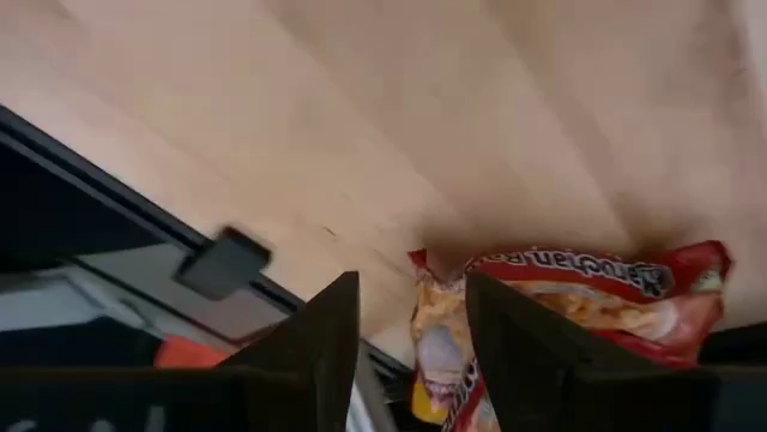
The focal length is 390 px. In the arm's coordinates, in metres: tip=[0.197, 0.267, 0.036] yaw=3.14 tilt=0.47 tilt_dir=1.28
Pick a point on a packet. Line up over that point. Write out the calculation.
Packet: at (645, 301)
Going straight down, the gripper lands at: (430, 187)
Gap right in the image ≈ 0.079 m
Gap up in the image ≈ -0.027 m
Image right, in the arm's axes = (cos(yaw), sin(yaw)) = (cos(3.14), sin(3.14)) = (-1.000, 0.002)
Image up, in the arm's axes = (-sin(yaw), cos(yaw)) = (-0.002, -1.000)
Move = gap right × image right + gap up × image up = 0.079 × (-1.000, 0.002) + (-0.027) × (-0.002, -1.000) = (-0.079, 0.027) m
New position = tip + move = (0.197, 0.267) + (-0.079, 0.027) = (0.118, 0.294) m
Length of the move = √((-0.079)² + 0.027²) = 0.083 m
Already lined up (within 0.02 m)? 0.083 ≥ 0.02, so no
